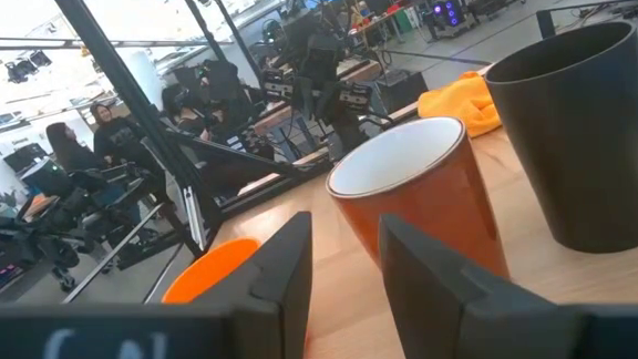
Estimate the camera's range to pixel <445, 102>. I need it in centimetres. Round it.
69 centimetres

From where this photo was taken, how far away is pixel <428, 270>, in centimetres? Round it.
7 centimetres

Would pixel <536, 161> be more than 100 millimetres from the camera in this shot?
yes

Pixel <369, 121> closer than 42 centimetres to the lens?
no

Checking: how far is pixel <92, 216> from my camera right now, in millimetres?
779 millimetres

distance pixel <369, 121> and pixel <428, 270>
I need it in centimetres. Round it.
69 centimetres

